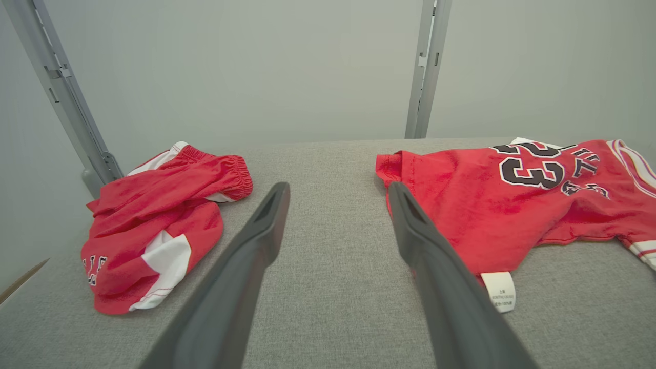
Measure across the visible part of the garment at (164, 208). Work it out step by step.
Real size ≈ 17.7 cm
Edge pixels: (90, 287), (215, 156)
Size in pixels = sqrt((215 - 90)^2 + (287 - 156)^2) = 181 px
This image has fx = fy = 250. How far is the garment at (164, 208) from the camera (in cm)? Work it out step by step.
Distance = focal length * real size / size in pixels = 250 * 17.7 / 181 = 24.4 cm
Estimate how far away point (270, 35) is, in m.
0.66
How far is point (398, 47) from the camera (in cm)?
68.5
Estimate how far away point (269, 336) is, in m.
0.19
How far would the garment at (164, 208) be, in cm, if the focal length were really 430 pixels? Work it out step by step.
Distance = focal length * real size / size in pixels = 430 * 17.7 / 181 = 42.0 cm
